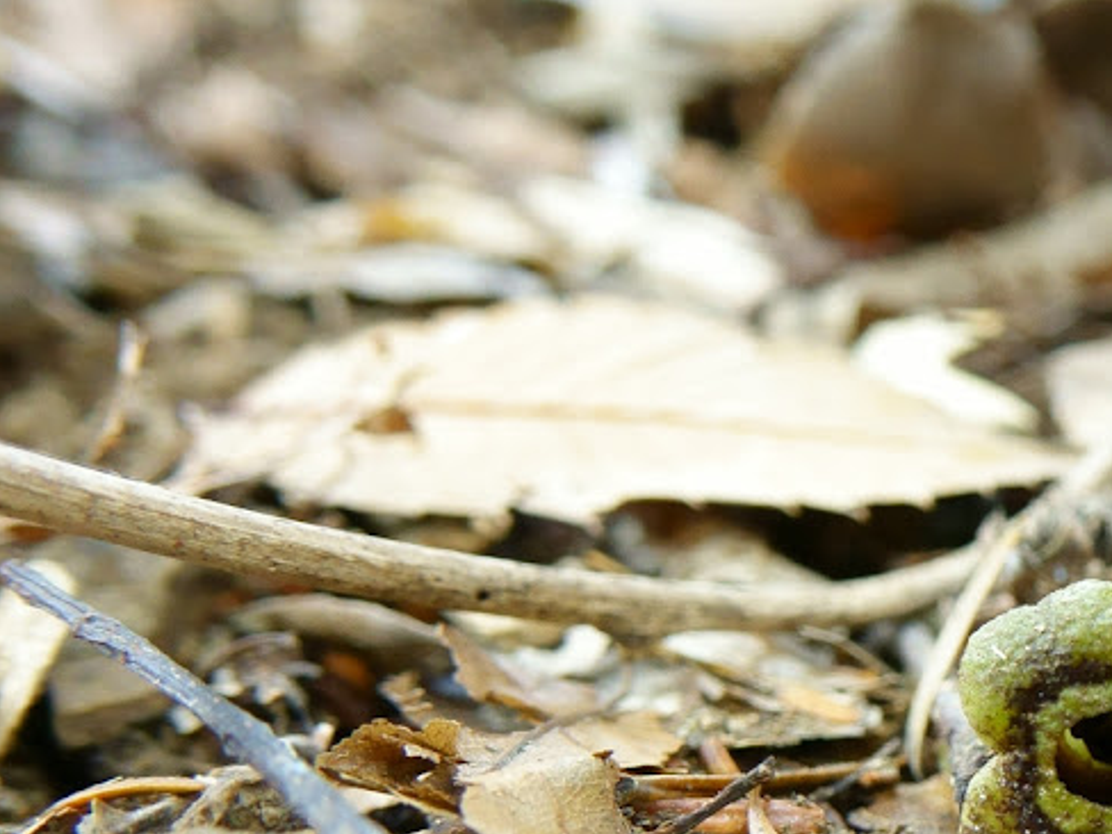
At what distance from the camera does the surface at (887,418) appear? Around 15.8 centimetres.
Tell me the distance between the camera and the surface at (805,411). Around 15.8 centimetres.
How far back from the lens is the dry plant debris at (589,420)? Around 15.8 centimetres.
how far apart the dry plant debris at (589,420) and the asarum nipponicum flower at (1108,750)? Around 5.5 centimetres.
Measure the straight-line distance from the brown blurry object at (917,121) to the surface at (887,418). Around 4.5 centimetres.
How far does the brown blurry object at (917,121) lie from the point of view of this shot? Around 19.0 centimetres.
